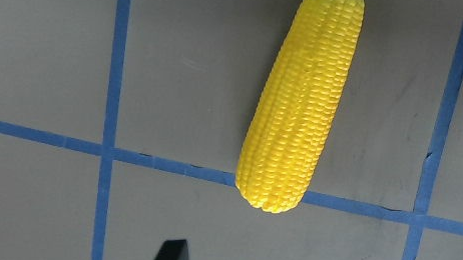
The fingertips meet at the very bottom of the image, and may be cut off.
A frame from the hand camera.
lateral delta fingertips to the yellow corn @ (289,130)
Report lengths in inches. left 0.5 in
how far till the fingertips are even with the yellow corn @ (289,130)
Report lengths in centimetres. 13.2 cm
